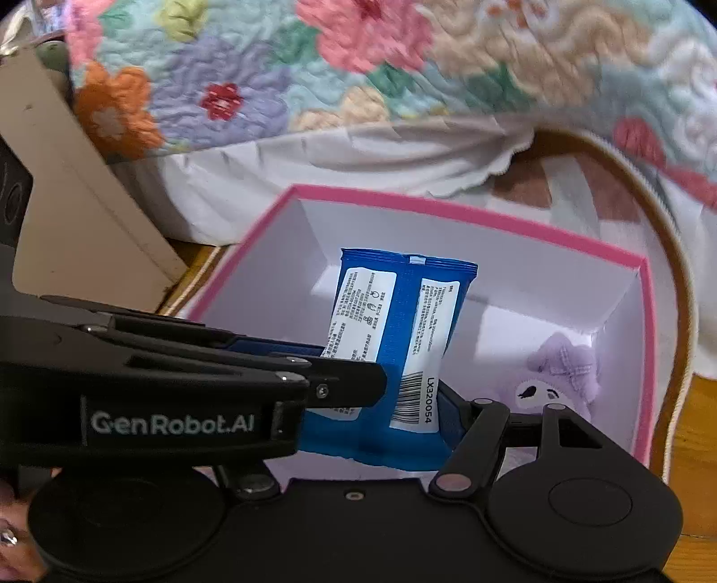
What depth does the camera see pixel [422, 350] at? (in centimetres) 14.0
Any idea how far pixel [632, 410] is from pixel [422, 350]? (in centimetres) 12.7
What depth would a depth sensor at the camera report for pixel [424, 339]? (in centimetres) 14.3
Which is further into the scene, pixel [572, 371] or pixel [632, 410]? pixel [572, 371]
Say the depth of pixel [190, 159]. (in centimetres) 32.7
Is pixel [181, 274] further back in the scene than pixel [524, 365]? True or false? True.
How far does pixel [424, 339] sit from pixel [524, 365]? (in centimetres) 12.9
